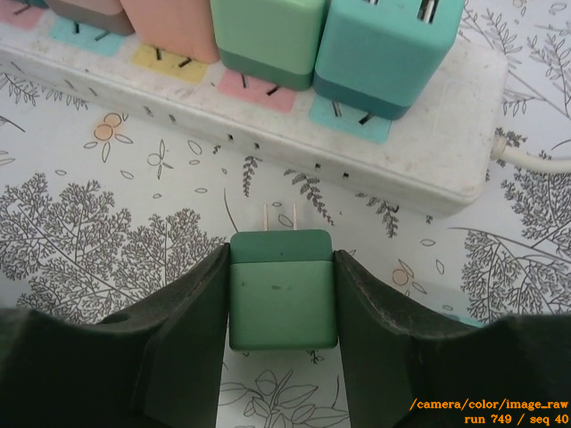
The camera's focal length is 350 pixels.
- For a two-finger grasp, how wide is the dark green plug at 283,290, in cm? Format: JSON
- {"answer_cm": 3.8}
